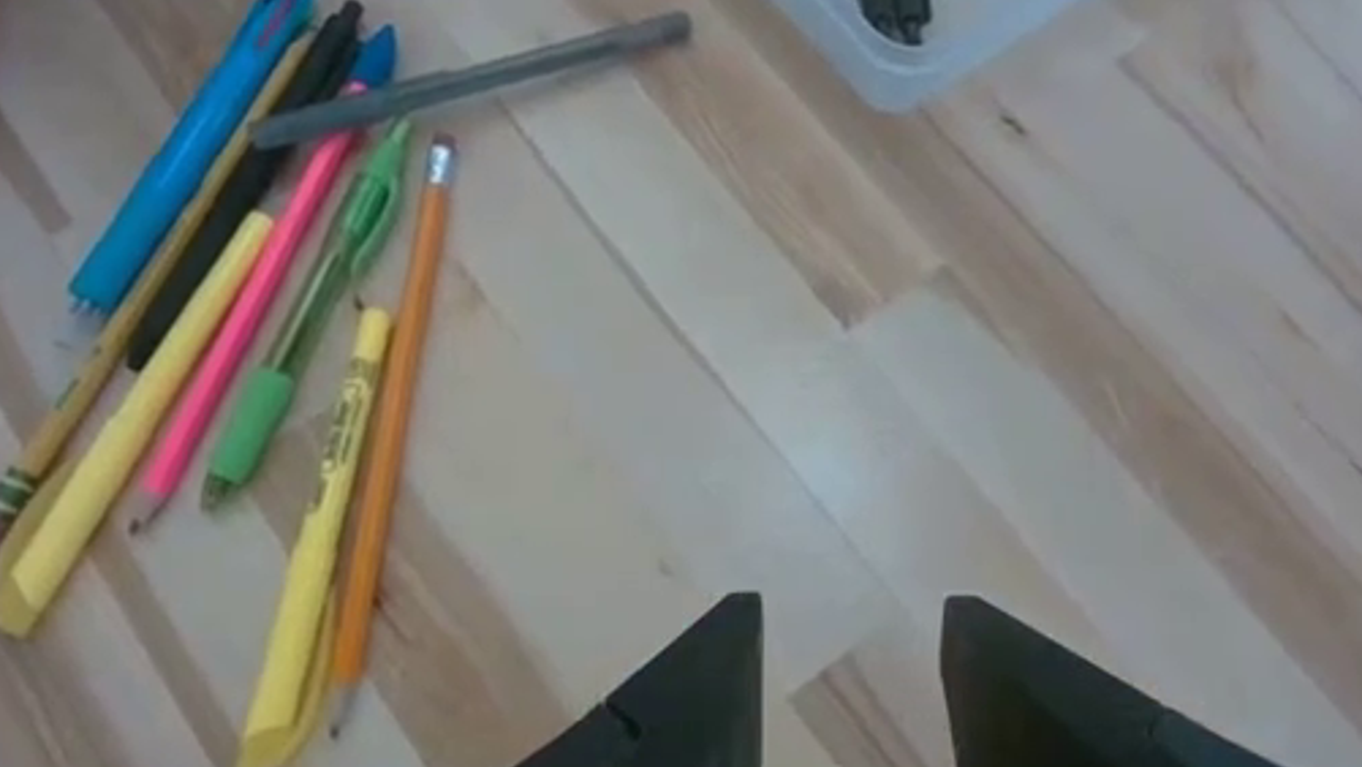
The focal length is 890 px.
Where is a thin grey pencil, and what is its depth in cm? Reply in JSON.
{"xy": [379, 104], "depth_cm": 28.5}
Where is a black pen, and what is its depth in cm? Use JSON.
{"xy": [330, 53], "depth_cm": 29.5}
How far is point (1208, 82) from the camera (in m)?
0.335
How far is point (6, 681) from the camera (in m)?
0.237
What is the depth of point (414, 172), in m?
0.293
